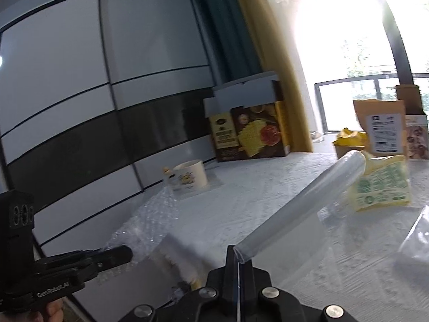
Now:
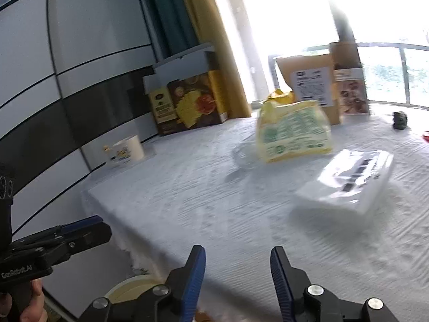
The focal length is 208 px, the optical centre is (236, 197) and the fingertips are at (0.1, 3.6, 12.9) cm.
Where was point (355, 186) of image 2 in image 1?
out of view
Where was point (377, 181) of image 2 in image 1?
out of view
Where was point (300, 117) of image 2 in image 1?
[391, 171]
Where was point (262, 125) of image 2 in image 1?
[358, 176]
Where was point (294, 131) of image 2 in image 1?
[386, 184]
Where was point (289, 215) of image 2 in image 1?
[393, 270]
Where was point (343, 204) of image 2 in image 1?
out of view
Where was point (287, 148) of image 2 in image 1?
[376, 199]
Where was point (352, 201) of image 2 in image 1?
out of view
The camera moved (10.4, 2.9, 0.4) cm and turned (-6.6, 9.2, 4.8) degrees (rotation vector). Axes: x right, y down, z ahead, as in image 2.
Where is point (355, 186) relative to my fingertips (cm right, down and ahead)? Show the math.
Same point in image 1: out of view, so can't triangulate
Depth: about 18.0 cm
Right of the camera: about 11.7 cm
Down from the camera: about -1.0 cm
From the fingertips = (right, down, depth) - fingertips = (11.7, -1.0, 18.0) - (0.1, 3.6, 12.9) = (11.6, -4.6, 5.1) cm
Would closing now pinch that exact spot? no
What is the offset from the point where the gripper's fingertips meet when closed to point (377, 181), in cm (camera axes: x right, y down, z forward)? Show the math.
Same point in image 1: out of view, so can't triangulate
Depth: about 17.2 cm
Right of the camera: about 14.1 cm
Down from the camera: about -1.5 cm
From the fingertips = (right, down, depth) - fingertips = (14.1, -1.5, 17.2) - (0.1, 3.6, 12.9) = (14.0, -5.1, 4.3) cm
Would closing now pinch that exact spot? no
